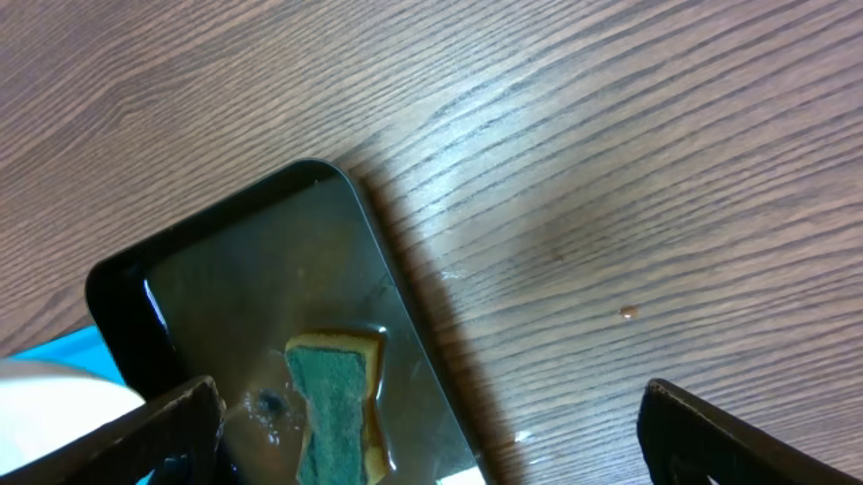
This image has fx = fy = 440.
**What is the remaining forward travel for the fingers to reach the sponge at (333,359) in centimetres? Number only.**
12.7

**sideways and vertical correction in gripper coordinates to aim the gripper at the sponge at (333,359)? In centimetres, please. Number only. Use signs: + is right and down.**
[-5.4, 9.4]

